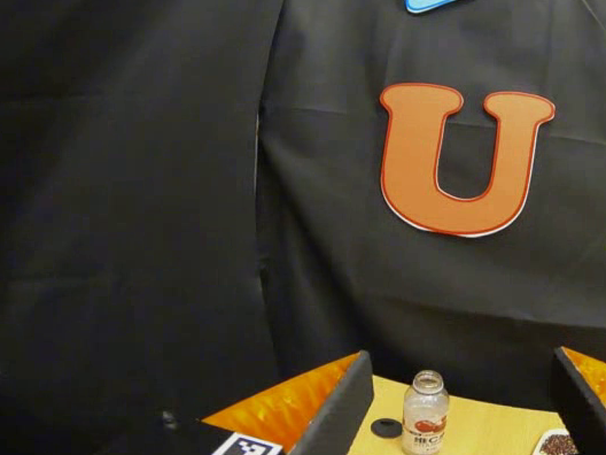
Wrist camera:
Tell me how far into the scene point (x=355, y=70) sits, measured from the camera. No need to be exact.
Approx. 27 inches.
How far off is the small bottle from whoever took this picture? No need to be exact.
Approx. 17 inches.
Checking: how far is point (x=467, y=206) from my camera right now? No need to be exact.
Approx. 24 inches.
